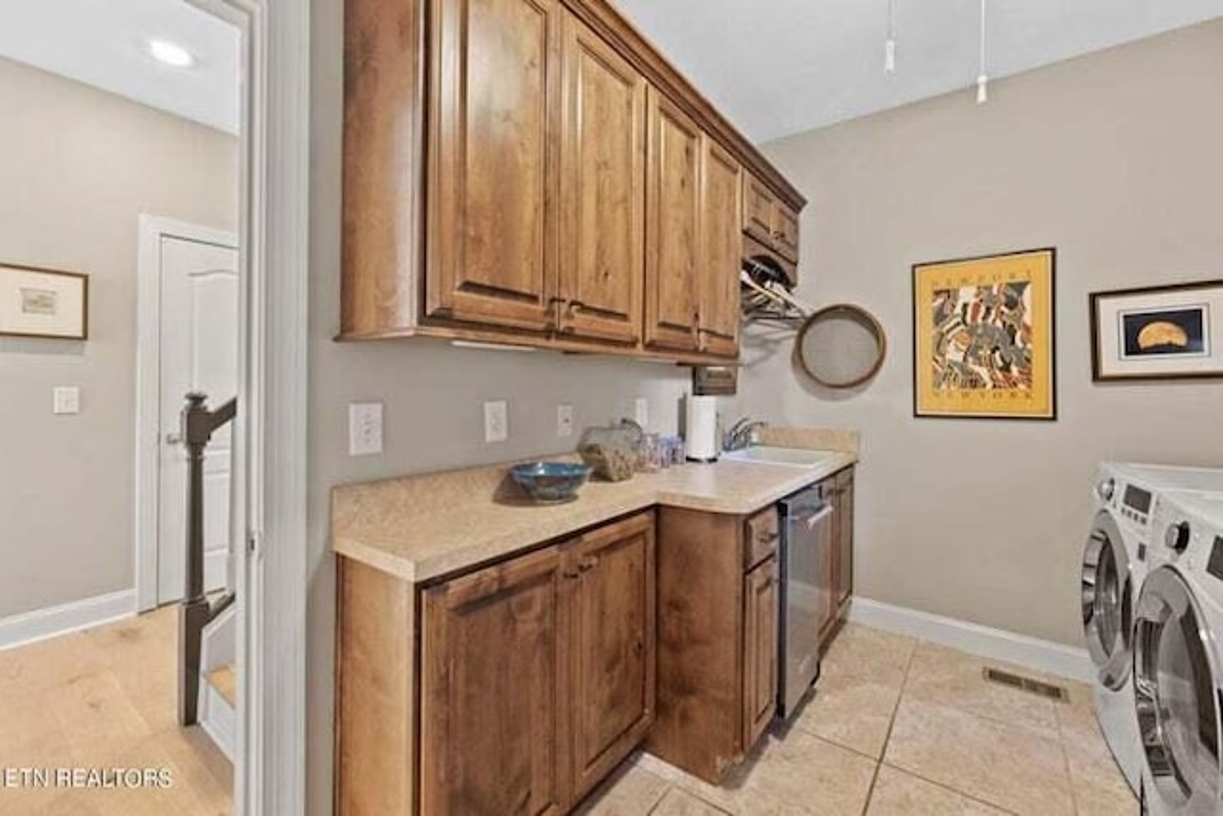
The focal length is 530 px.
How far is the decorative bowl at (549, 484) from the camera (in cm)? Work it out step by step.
Edge pixels: (508, 475), (590, 473)
Real span: about 23.9 cm
Span in pixels = sqrt((590 - 508)^2 + (475 - 473)^2) = 82 px
Distance = focal length * real span / span in pixels = 530 * 23.9 / 82 = 154.5 cm
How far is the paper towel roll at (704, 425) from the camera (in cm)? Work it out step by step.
Edge pixels: (702, 396), (702, 462)
Real span: about 30.8 cm
Span in pixels = 462 - 396 = 66 px
Distance = focal length * real span / span in pixels = 530 * 30.8 / 66 = 247.3 cm
